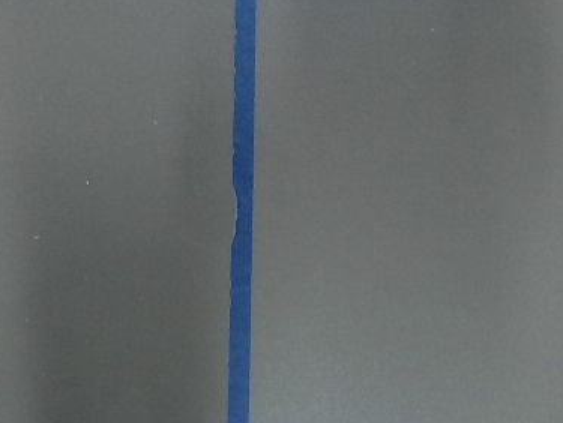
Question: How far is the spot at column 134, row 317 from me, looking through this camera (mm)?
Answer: around 330 mm

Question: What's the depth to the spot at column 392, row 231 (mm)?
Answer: around 320 mm

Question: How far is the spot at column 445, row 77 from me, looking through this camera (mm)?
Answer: around 315 mm

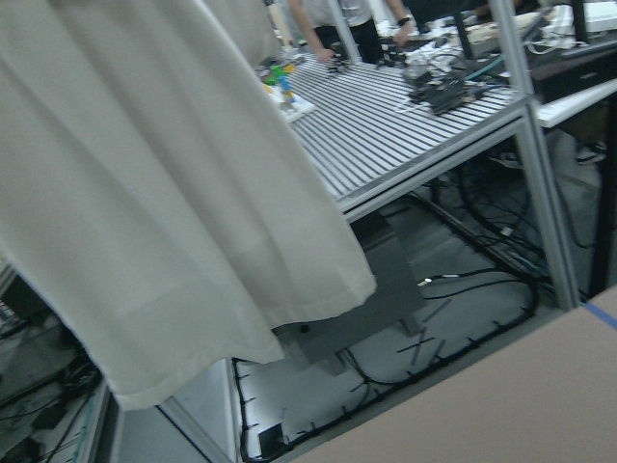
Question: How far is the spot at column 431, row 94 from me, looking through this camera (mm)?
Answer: around 1221 mm

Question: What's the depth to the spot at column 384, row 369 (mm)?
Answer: around 1537 mm

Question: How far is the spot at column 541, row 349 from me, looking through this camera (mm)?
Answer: around 466 mm

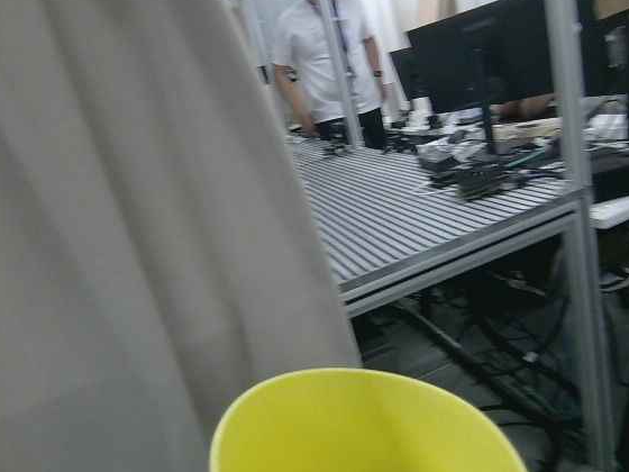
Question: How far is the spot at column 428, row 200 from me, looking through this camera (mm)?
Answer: around 1143 mm

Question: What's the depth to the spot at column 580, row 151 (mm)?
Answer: around 938 mm

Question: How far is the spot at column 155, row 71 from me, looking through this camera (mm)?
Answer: around 443 mm

